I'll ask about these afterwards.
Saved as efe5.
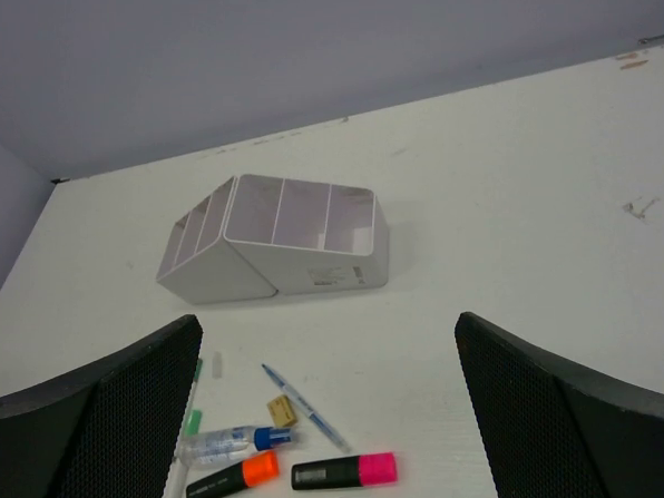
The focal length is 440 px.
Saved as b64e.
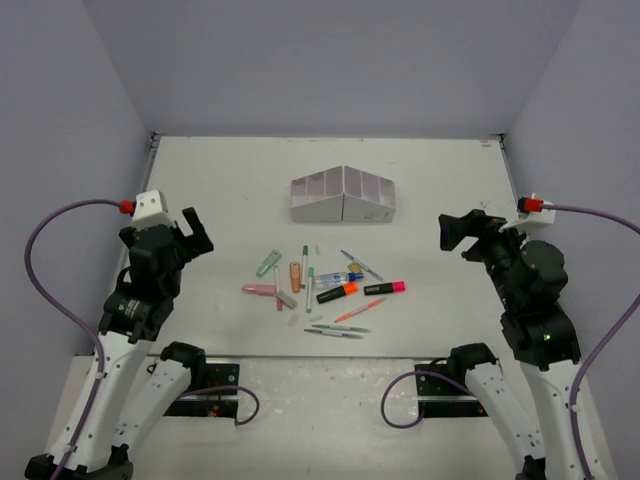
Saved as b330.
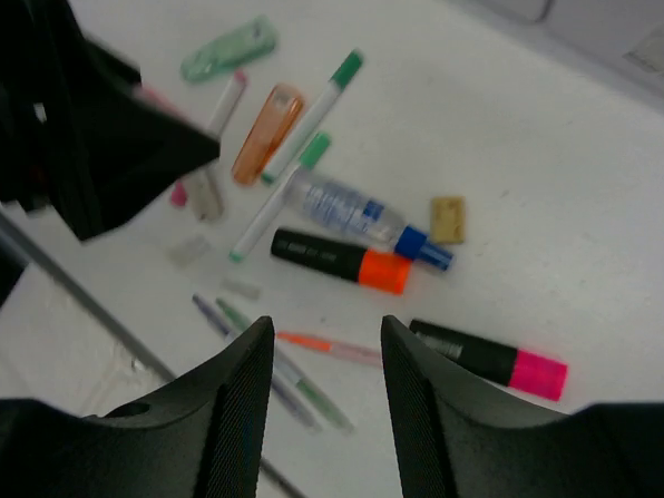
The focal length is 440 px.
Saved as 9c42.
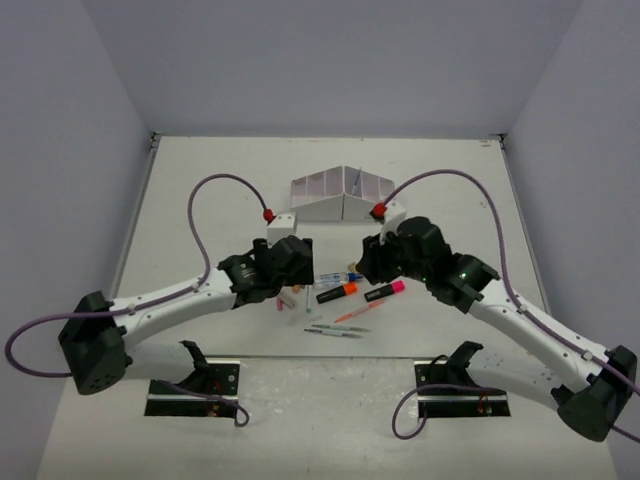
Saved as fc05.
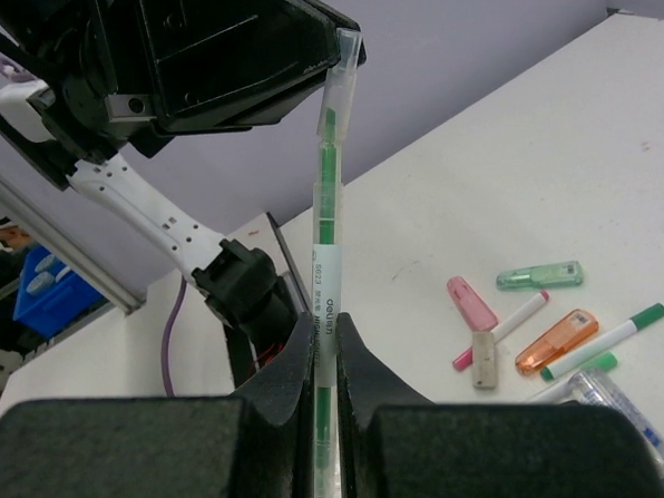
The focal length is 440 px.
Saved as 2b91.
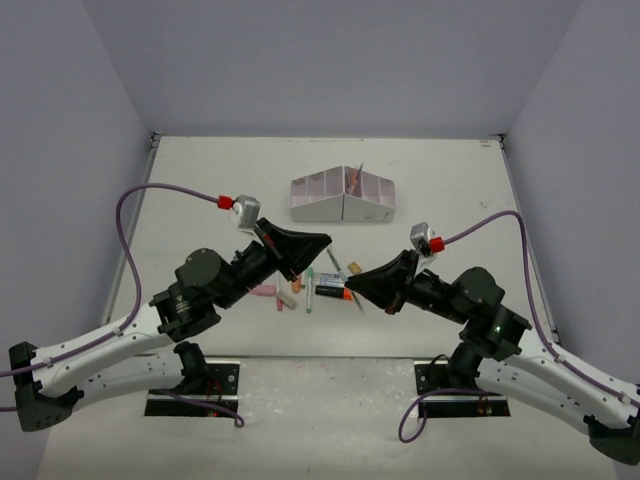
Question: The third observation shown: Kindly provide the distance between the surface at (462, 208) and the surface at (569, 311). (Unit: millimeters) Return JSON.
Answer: {"answer_mm": 100}

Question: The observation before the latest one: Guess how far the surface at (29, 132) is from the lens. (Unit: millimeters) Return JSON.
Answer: {"answer_mm": 455}

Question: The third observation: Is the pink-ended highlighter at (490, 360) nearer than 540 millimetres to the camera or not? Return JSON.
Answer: {"answer": true}

